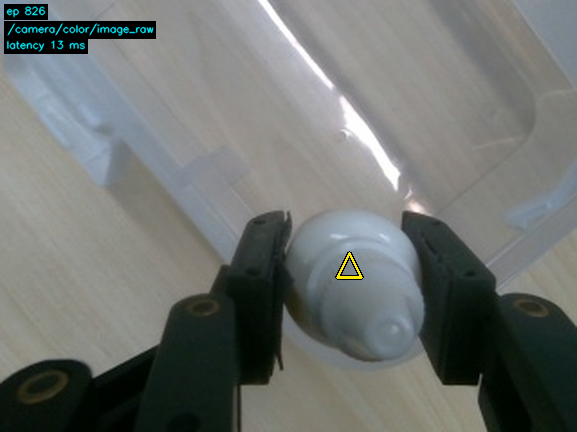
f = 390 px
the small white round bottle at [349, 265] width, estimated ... 2.6 cm
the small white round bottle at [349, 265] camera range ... 7.6 cm
